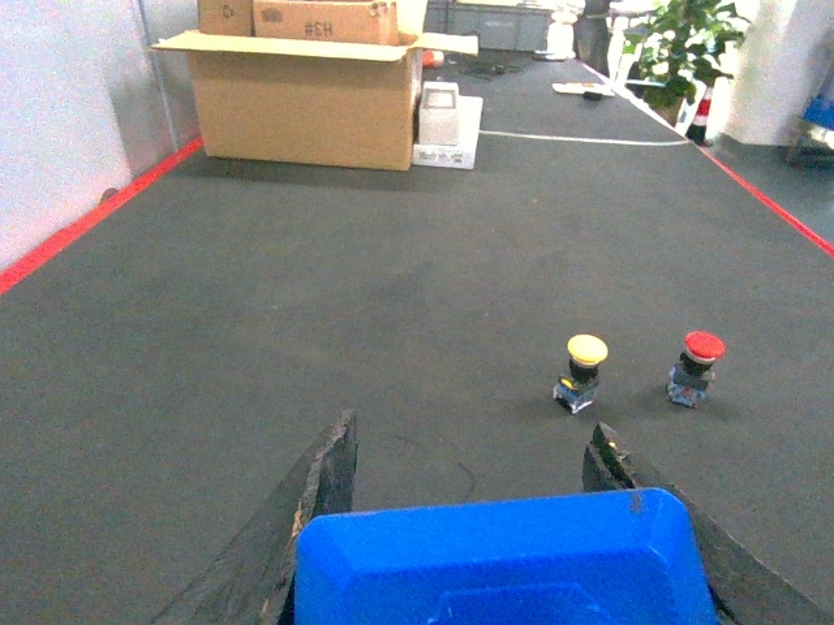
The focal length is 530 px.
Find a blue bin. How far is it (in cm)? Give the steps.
Location: (597, 559)
Endpoints: (297, 557), (699, 557)
Apparent size = 699 − 297 = 402 px
True size ≈ 4.8 cm
Distance = focal length × true size / apparent size = 530 × 4.8 / 402 = 6.3 cm
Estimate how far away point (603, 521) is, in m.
0.063
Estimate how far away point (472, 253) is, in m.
0.857
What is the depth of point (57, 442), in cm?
49.9
